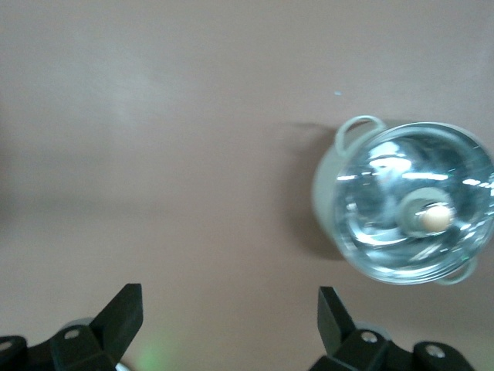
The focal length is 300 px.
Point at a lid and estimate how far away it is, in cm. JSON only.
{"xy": [414, 195], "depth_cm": 42.2}
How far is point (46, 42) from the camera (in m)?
0.516
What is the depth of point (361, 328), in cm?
11.1
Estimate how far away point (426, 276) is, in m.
0.459
